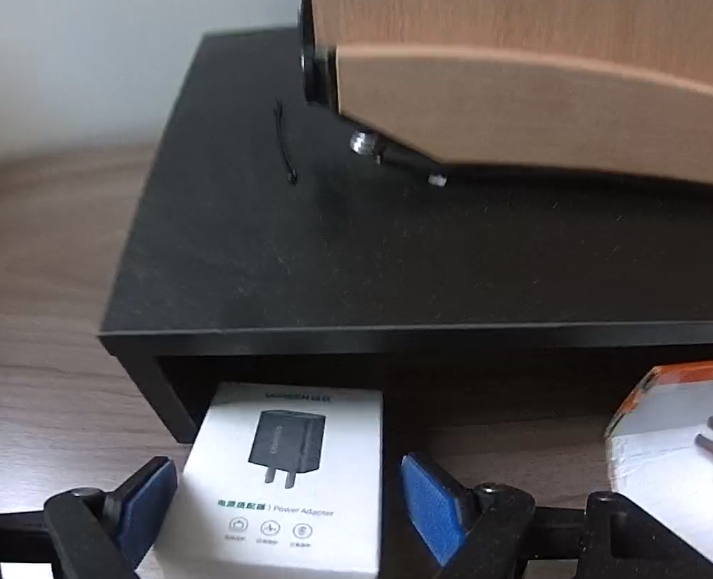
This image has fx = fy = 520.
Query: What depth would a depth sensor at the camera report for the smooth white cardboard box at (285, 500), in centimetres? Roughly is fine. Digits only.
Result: 11
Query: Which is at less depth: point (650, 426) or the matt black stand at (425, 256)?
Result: matt black stand at (425, 256)
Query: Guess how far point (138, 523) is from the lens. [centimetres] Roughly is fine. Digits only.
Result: 9
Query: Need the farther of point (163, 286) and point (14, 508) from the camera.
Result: point (14, 508)
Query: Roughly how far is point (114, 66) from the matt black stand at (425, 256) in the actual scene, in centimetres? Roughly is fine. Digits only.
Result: 25
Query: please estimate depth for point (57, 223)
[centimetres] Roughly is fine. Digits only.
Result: 27
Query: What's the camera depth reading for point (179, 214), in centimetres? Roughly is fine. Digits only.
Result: 16
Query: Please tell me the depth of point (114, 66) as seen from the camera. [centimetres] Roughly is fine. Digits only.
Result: 28
